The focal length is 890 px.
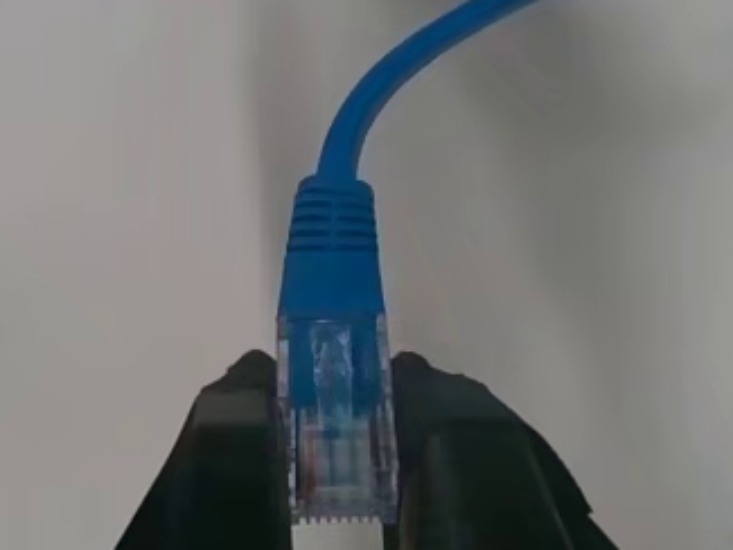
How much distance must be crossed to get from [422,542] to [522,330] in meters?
0.102

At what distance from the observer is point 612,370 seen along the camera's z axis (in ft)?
0.530

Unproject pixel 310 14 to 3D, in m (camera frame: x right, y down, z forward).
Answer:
(-0.017, -0.077, 0.265)

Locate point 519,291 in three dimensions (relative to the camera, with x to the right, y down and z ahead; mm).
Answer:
(29, 3, 179)

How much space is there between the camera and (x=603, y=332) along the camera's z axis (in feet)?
0.548

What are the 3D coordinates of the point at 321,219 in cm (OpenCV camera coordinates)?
(-0.5, -0.6, 9.7)

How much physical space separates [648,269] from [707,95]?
0.044 m

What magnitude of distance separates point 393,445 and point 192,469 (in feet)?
0.068

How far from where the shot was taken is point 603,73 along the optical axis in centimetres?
20.4

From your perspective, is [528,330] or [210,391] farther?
[528,330]

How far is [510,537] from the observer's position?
0.221 ft

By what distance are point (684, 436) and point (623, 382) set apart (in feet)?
0.047

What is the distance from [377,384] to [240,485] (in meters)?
0.021

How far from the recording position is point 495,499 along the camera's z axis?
0.230ft

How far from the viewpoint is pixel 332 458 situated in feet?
0.273

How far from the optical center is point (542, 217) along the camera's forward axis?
0.615 ft

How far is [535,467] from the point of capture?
0.240 feet

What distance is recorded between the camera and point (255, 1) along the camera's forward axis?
283mm

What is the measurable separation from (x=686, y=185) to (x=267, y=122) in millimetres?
113
